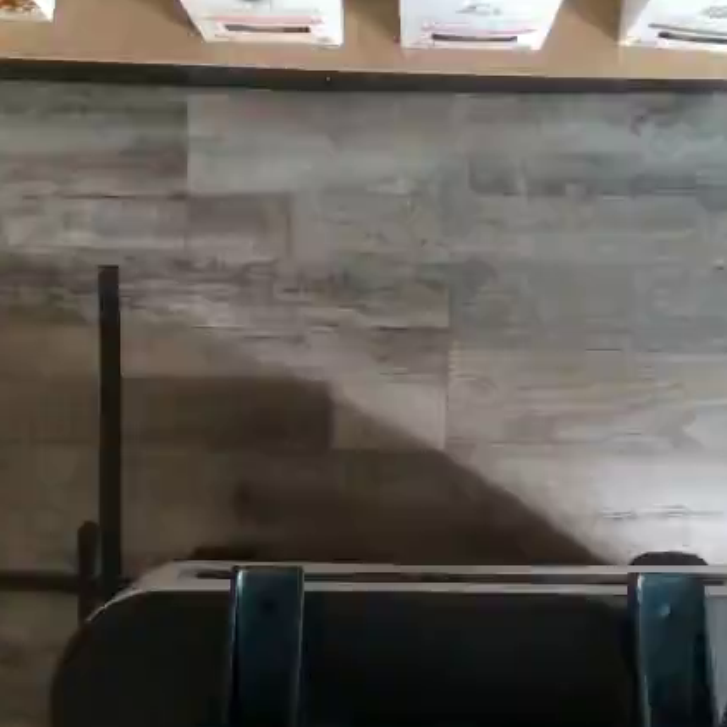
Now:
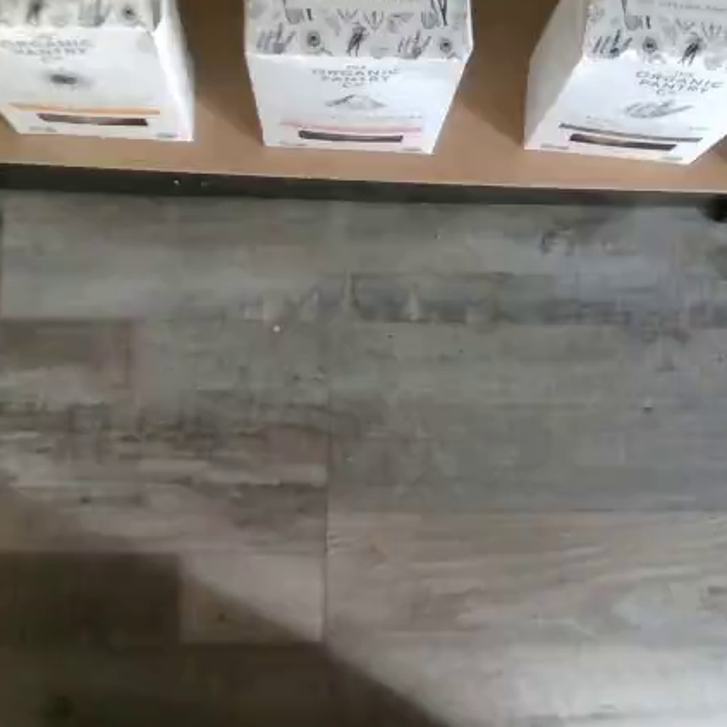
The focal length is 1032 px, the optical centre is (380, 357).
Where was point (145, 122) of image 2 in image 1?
[308, 30]
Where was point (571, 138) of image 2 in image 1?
[659, 35]
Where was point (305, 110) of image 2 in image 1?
[439, 18]
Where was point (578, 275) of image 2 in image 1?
[663, 154]
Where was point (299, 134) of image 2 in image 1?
[432, 37]
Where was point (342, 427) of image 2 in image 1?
[461, 281]
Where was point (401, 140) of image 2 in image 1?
[515, 39]
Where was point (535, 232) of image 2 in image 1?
[627, 118]
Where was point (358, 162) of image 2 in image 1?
[478, 59]
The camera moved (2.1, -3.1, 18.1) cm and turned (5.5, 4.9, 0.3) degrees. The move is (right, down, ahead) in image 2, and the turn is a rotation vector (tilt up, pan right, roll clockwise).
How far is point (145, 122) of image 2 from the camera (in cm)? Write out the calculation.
Match in image 1: (308, 30)
Lens distortion: small
Corrected for the turn = (308, 30) rotated by (-5.5, -4.9, -0.3) degrees = (220, 134)
Disparity in x = 220 - 145 = 75 px
Pixels from centre = 220 - 380 = -160 px
Depth = (focal length · move right - pixels from centre · move ahead) / disparity = (1032 · 2.1 - (-160) · 18.1) / 75 = (2167.2 - (-2896)) / 75 = 5063.2 / 75 = 67.5 cm
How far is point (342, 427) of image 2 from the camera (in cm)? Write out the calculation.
Match in image 1: (461, 281)
Lens distortion: small
Corrected for the turn = (461, 281) rotated by (-5.5, -4.9, -0.3) degrees = (372, 380)
Disparity in y = 380 - 427 = -47 px
Pixels from centre = 380 - 357 = 23 px
Depth = (focal length · move down - pixels from centre · move ahead) / disparity = (1032 · (-3.1) - 23 · 18.1) / (-47) = (-3199.2 - 416.3) / (-47) = -3615.5 / (-47) = 76.9 cm
